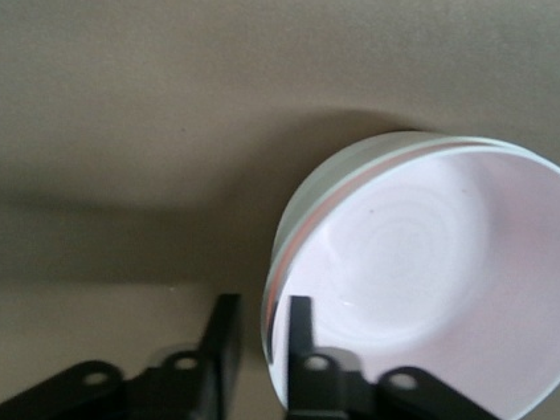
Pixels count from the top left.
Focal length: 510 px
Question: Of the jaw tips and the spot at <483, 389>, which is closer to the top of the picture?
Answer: the jaw tips

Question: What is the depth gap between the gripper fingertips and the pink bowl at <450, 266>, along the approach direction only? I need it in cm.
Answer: 4.0 cm

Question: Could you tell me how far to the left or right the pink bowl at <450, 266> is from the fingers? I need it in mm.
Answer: right: 71 mm

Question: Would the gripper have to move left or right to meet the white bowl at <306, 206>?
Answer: right

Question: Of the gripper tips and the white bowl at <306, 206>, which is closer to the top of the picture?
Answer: the white bowl at <306, 206>

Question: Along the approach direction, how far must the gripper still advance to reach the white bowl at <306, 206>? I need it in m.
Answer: 0.007 m

